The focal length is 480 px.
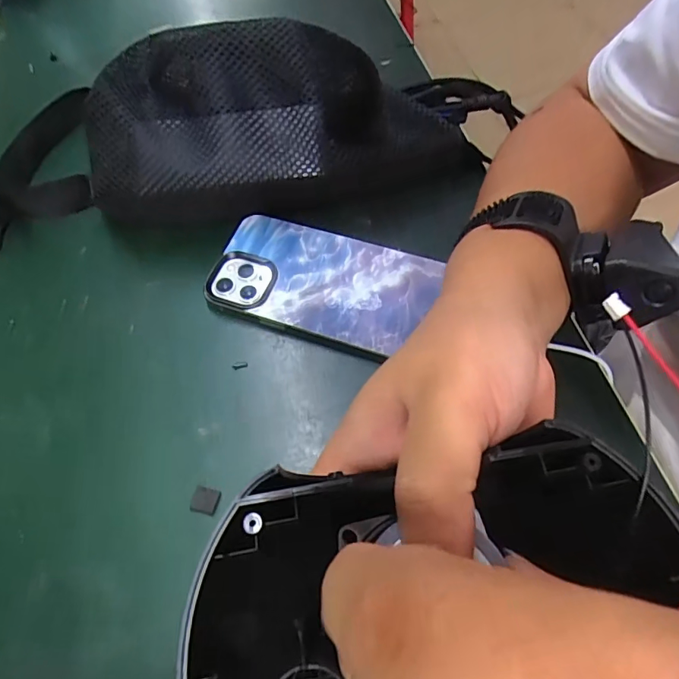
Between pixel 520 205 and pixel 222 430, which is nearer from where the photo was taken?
pixel 520 205

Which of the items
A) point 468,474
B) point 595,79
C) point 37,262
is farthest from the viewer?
point 37,262

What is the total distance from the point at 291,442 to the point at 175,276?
0.477 feet

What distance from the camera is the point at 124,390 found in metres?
0.292

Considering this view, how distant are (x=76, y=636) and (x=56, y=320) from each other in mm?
191

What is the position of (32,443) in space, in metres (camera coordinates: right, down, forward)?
(-0.180, 0.061, 0.279)

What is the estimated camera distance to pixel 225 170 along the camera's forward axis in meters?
0.294

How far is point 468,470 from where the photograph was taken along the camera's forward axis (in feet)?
0.444

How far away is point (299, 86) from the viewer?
28.8cm

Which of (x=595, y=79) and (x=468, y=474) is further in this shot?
(x=595, y=79)

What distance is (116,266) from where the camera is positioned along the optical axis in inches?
13.26

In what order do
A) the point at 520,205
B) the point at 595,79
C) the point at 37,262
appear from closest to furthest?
1. the point at 520,205
2. the point at 595,79
3. the point at 37,262

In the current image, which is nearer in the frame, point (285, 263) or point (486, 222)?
point (486, 222)

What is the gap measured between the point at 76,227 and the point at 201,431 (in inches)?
7.26

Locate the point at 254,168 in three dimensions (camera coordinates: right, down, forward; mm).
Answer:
(-53, -107, 298)

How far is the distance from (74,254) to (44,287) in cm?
3.0

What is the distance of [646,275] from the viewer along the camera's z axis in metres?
0.202

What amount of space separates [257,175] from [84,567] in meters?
0.242

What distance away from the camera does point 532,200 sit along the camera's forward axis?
23.9 centimetres

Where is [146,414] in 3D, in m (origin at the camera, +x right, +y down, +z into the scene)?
(-0.115, 0.045, 0.284)

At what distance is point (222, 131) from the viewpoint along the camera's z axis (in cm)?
28.7

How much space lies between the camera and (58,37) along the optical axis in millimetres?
511

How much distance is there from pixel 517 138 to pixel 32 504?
368mm
